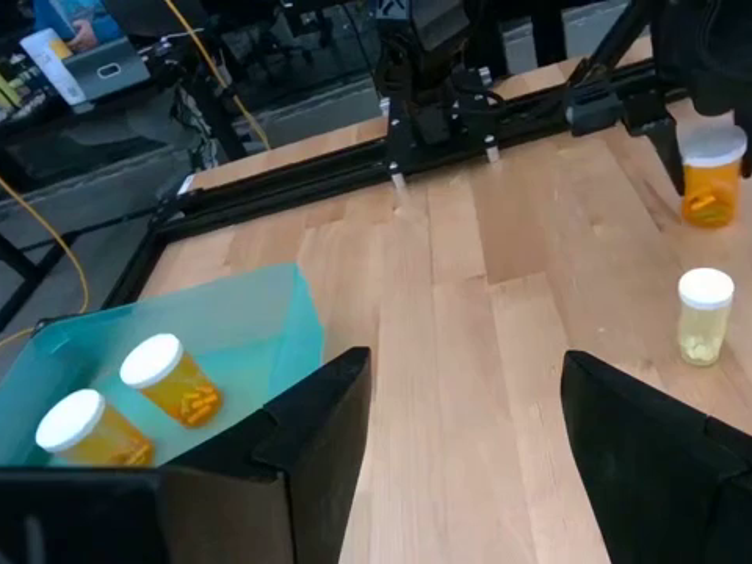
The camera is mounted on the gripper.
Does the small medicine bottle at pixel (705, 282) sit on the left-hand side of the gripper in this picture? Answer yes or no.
no
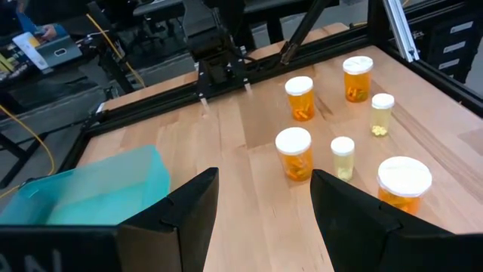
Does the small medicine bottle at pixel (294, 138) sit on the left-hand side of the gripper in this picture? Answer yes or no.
no
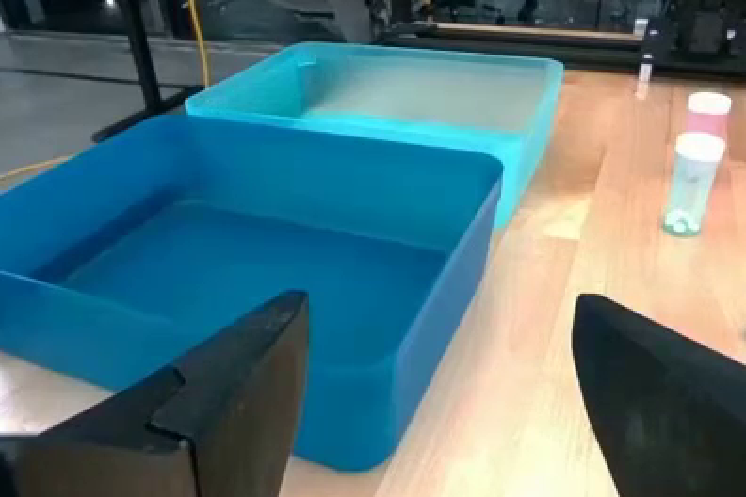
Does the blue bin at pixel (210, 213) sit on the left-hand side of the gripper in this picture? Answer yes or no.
yes
